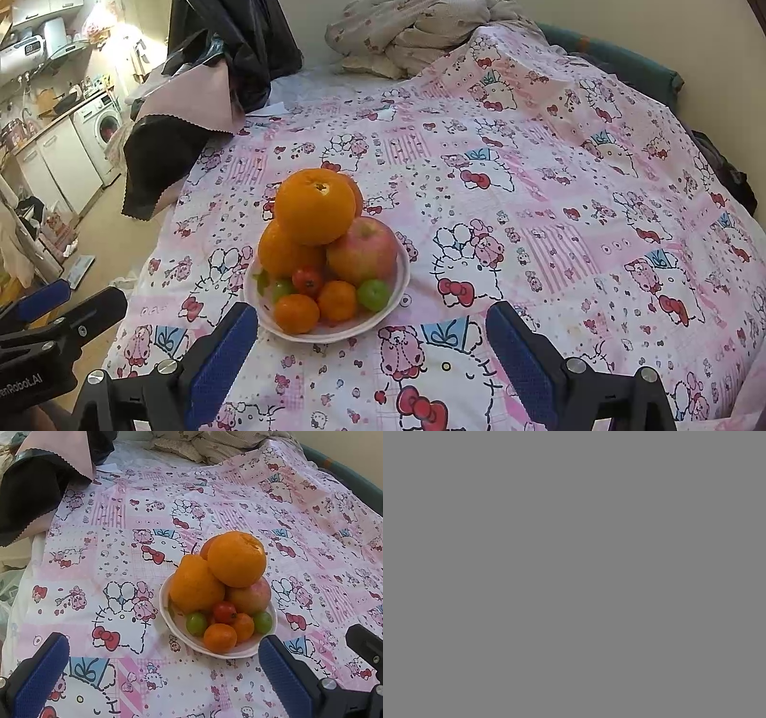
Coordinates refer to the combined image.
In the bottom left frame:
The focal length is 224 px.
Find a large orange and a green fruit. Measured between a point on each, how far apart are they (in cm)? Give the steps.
Large orange: at (237, 559), depth ≈ 26.7 cm
Green fruit: at (195, 624), depth ≈ 31.2 cm
Gap in the image plane ≈ 10.1 cm
Depth gap = 31.2 - 26.7 = 4.5 cm
Distance = √(gap in the image plane² + depth gap²) = √(10.1² + 4.5²) = 11.1 cm
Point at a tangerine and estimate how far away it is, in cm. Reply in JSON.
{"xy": [220, 637], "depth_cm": 27.5}
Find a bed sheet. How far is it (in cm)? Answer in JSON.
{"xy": [234, 512], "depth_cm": 61.3}
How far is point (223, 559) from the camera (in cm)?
27.8
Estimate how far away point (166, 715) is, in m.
0.224
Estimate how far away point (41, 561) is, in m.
0.392
